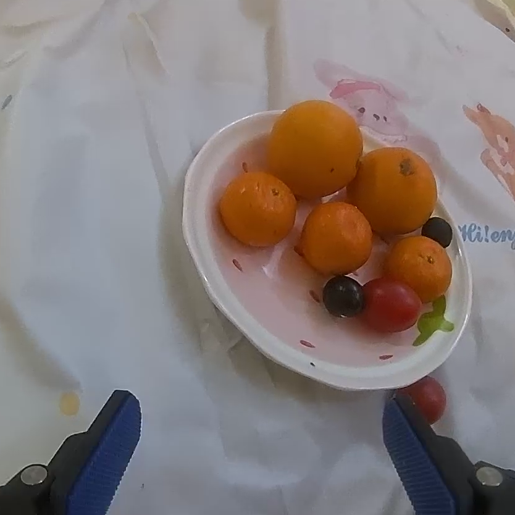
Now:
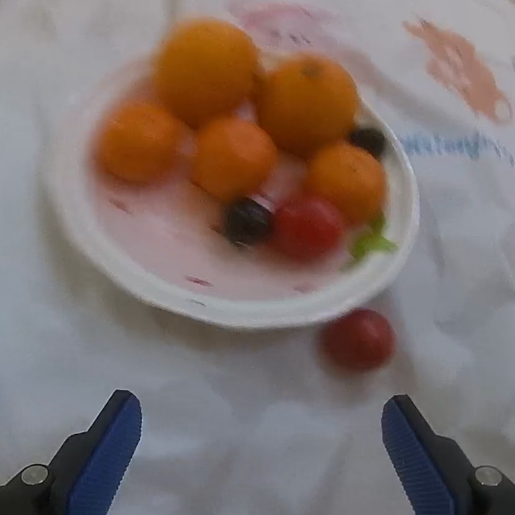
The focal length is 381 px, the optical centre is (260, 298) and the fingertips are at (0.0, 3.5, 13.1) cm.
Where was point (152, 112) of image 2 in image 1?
[275, 186]
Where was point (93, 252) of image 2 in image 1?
[223, 305]
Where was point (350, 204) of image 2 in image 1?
[424, 289]
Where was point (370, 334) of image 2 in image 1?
[429, 397]
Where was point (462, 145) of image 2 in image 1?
[505, 235]
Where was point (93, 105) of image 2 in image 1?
[215, 161]
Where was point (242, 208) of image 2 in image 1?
[342, 284]
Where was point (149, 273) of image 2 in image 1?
[267, 331]
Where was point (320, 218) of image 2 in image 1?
[402, 300]
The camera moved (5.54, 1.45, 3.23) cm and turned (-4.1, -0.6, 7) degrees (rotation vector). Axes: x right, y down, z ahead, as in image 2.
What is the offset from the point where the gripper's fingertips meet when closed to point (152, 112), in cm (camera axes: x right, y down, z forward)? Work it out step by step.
Same point in image 1: (275, 186)
Lens distortion: too large to triangulate
Estimated depth ≈ 16.7 cm
Right of the camera ≈ -5.3 cm
Down from the camera ≈ -9.2 cm
Offset = (right, down, depth) − fingertips = (-5.3, -9.2, 16.7) − (0.0, 3.5, 13.1) = (-5.3, -12.7, 3.6) cm
Between the fingers? no
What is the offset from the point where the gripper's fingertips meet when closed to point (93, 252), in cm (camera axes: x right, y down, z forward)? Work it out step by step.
Same point in image 1: (223, 305)
Lens distortion: too large to triangulate
Estimated depth ≈ 14.4 cm
Right of the camera ≈ -6.8 cm
Down from the camera ≈ -1.9 cm
Offset = (right, down, depth) − fingertips = (-6.8, -1.9, 14.4) − (0.0, 3.5, 13.1) = (-6.8, -5.4, 1.3) cm
Between the fingers? no
